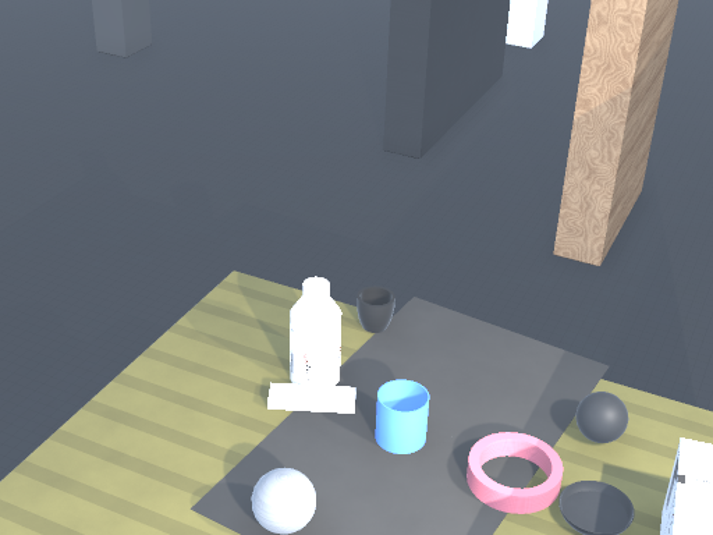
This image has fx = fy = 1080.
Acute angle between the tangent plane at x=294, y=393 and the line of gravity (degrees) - 88 degrees
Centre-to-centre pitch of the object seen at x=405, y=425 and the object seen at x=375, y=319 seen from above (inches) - 8.4 inches
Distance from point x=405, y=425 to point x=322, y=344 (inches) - 5.6 inches
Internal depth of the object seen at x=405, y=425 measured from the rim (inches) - 2.1 inches
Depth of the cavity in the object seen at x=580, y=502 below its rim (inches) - 0.4 inches
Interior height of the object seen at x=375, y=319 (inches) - 1.7 inches
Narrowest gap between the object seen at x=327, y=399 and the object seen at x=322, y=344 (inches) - 0.2 inches
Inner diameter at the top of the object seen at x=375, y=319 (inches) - 1.6 inches
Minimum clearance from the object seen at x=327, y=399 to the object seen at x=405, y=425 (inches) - 1.4 inches
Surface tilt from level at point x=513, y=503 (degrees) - 89 degrees
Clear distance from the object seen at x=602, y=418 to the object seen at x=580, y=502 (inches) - 2.4 inches
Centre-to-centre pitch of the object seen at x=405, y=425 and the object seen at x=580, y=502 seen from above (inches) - 8.9 inches
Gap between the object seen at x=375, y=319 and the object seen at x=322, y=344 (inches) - 3.0 inches
